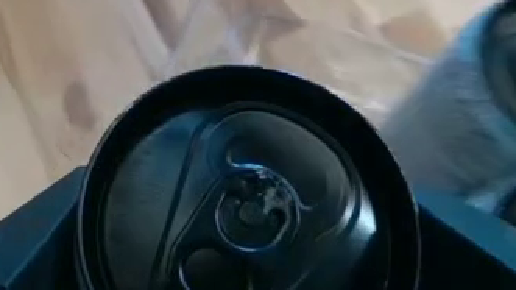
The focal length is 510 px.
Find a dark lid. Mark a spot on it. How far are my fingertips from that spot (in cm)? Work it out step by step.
Where the fingertips would meet: at (235, 186), depth ≈ 10.9 cm
Dark lid: at (250, 225), depth ≈ 7.8 cm
Ahead = object depth - fingertip depth = 7.8 - 10.9 = -3.1 cm
Right of the fingertips ≈ -0.1 cm
Down from the fingertips ≈ 0.1 cm
Straight-line distance = √(ahead² + right² + down²) = √((-3.1)² + (-0.1)² + 0.1²) = 3.1 cm
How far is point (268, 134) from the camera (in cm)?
8.6
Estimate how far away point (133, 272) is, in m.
0.08
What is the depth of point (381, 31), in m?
0.33
